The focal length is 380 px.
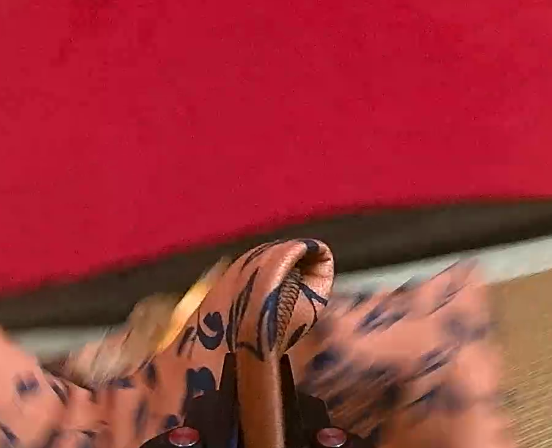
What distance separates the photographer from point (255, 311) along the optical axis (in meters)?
0.108

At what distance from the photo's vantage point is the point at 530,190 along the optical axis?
0.876 ft

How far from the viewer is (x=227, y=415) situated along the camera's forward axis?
8.7cm

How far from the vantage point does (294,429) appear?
0.272 feet

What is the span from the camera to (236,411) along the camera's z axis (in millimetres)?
90

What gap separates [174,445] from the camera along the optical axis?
0.072 m

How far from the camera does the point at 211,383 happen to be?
135mm

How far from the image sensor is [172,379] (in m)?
0.155

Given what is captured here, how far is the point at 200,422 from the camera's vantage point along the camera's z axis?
0.280 ft
